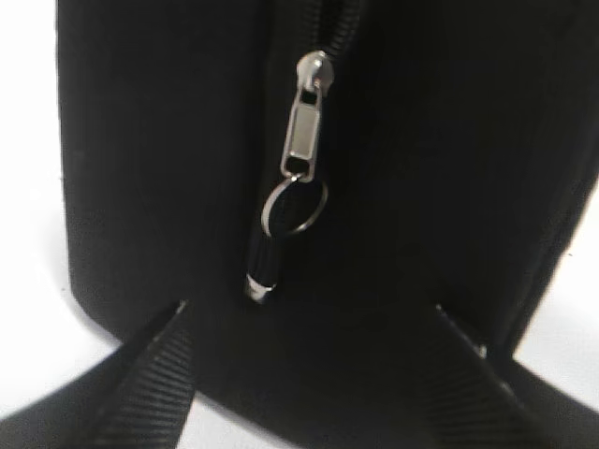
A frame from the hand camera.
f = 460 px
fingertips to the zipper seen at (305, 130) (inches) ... 2.0
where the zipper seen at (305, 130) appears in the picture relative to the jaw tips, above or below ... above
